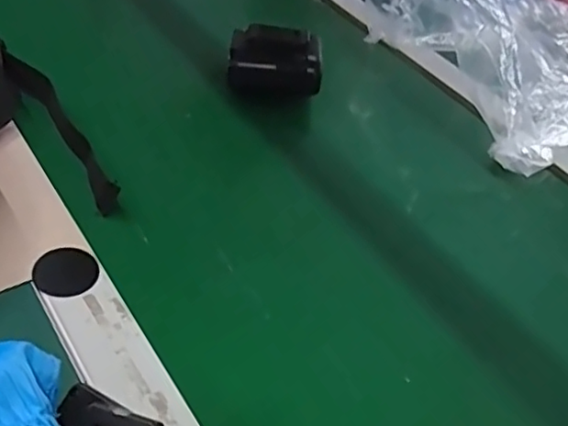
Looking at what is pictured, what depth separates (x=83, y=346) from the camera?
13.25 inches

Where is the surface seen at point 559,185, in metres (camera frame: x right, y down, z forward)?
(0.281, -0.028, 0.624)

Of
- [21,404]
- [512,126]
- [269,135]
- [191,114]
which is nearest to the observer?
[21,404]

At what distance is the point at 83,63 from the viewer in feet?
2.526

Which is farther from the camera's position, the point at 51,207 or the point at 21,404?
the point at 51,207

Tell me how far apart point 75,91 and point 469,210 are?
50.4cm

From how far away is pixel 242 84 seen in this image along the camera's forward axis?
1.809ft

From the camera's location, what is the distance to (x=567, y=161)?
0.559m

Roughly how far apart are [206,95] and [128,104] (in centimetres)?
11.8

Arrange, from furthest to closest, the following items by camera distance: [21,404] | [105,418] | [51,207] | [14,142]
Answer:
[51,207], [14,142], [105,418], [21,404]

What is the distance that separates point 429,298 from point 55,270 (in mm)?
415

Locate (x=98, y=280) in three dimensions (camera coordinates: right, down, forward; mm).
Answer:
(-113, 41, 369)

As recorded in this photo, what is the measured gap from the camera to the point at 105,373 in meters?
0.325

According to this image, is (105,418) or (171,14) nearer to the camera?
(105,418)

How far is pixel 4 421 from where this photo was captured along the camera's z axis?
216mm

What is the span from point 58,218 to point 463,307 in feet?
1.356

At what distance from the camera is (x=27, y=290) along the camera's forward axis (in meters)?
0.353

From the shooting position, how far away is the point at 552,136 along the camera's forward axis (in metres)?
0.588

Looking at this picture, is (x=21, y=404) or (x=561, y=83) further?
(x=561, y=83)

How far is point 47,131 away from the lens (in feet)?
1.683

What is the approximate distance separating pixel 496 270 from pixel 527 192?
0.286ft

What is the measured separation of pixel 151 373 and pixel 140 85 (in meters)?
0.579

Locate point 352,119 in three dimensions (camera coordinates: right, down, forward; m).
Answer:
(0.082, -0.112, 0.727)
